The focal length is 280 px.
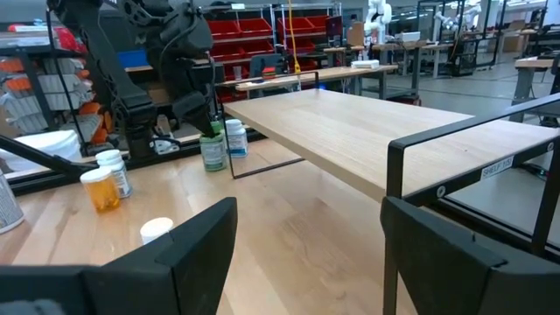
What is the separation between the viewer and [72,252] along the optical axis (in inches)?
14.89

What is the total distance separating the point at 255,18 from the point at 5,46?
327.8 centimetres

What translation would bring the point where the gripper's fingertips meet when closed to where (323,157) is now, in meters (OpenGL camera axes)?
(0.023, 0.020, -0.120)

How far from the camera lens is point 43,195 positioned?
21.83 inches

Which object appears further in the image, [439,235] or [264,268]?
[264,268]

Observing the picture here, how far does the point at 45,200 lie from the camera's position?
1.749 ft

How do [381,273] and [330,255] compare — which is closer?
[381,273]

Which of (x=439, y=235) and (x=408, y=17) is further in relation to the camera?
(x=408, y=17)

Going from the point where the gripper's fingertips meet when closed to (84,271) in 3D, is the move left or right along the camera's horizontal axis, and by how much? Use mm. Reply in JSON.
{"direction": "left", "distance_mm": 36}

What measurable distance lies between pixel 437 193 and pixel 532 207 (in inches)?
74.64

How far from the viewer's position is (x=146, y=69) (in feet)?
12.913

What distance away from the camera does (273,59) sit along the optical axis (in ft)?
10.967

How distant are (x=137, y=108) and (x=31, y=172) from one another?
0.902ft

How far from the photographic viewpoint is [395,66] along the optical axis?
2.938 metres

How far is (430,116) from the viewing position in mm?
304

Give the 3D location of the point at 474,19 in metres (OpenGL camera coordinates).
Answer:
(3.120, 2.253, -4.528)

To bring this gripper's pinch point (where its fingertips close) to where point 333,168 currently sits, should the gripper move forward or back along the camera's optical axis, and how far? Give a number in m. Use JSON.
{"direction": "forward", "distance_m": 0.110}

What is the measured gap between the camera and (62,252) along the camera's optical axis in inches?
14.97

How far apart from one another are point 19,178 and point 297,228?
0.617 meters

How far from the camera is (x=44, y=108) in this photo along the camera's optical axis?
2140 millimetres

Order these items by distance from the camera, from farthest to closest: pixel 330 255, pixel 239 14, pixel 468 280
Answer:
1. pixel 239 14
2. pixel 330 255
3. pixel 468 280

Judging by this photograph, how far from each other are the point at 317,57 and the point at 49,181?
4117mm

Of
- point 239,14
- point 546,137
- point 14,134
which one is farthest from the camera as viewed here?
point 239,14

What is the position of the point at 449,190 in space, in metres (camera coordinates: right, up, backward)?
(0.106, -0.020, -0.178)

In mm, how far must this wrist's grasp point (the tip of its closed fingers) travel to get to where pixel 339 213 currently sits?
314

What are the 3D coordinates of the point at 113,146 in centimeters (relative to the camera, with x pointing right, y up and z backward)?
(-182.9, 13.8, -306.2)

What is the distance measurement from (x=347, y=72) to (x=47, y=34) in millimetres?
2524
